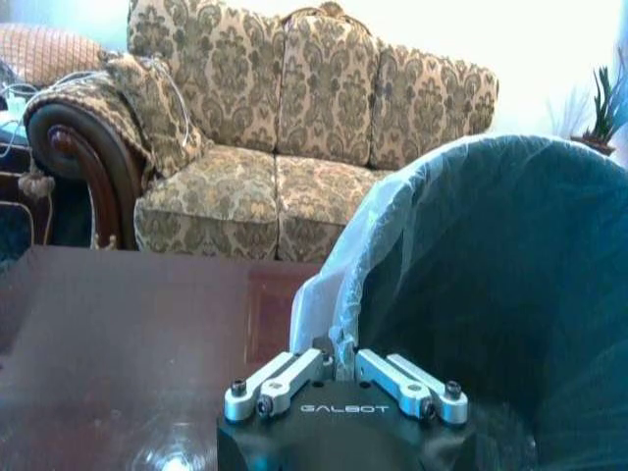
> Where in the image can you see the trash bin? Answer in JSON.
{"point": [471, 275]}
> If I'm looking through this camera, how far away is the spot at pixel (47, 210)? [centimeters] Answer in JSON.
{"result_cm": 122.1}
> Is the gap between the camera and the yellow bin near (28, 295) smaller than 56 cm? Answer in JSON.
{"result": null}
